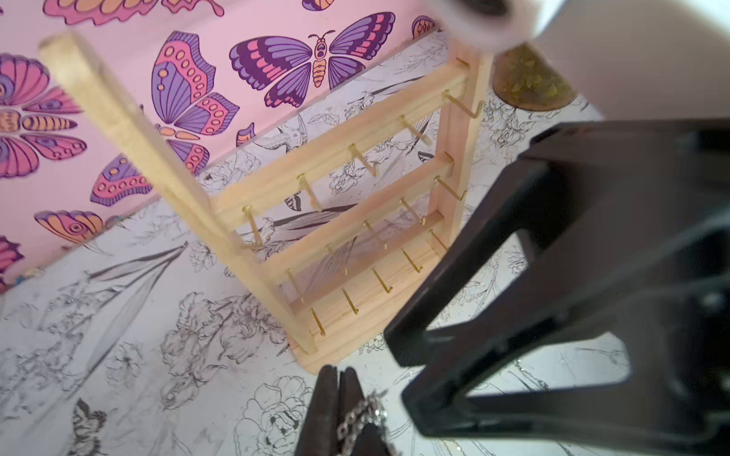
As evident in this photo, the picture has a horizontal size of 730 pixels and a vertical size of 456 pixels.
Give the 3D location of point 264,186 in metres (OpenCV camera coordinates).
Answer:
(-0.064, -0.025, 0.188)

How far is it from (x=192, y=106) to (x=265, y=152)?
0.144m

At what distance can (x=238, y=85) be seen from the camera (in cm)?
54.0

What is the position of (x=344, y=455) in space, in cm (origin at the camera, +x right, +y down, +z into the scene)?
(-0.5, 4.4, 6.6)

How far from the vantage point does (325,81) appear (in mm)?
651

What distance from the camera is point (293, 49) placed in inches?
22.14

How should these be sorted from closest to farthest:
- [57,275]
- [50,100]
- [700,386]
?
[700,386]
[50,100]
[57,275]

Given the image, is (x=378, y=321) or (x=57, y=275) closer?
(x=378, y=321)

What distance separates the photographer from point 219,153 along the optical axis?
0.597m

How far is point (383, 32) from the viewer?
666 millimetres

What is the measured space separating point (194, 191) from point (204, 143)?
47.7 centimetres

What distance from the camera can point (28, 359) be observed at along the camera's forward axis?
16.46 inches

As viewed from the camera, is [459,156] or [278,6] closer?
[459,156]

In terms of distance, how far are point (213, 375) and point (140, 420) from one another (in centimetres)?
9.8

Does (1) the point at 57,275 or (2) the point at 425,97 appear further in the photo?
(1) the point at 57,275

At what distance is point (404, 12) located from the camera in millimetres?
671

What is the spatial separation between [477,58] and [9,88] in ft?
1.810

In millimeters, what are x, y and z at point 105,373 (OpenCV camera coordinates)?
(-356, 187, 401)

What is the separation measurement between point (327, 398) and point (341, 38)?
671 mm

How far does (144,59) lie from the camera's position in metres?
0.422

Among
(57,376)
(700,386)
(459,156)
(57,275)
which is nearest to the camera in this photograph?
(700,386)

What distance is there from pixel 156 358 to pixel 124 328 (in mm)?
79

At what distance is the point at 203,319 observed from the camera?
427 mm
